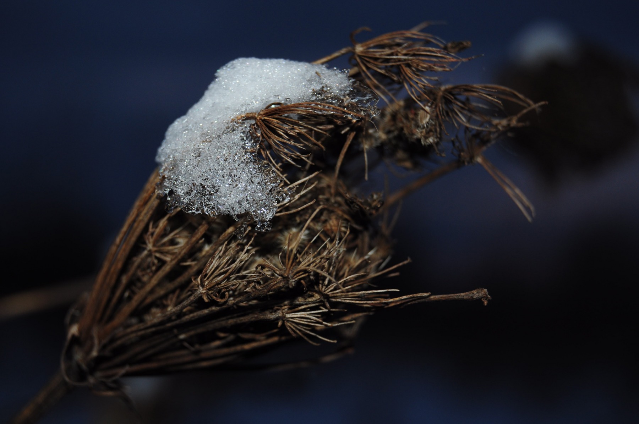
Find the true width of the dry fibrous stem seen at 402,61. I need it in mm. 7 mm.
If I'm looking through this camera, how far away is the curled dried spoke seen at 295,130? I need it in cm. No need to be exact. 5 cm.
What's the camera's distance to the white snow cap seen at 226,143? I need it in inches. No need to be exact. 2 in.
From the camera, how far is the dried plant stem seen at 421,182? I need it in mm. 62 mm.
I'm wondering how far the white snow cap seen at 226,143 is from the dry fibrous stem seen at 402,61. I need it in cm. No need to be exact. 2 cm.
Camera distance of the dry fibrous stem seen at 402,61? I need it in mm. 53 mm.
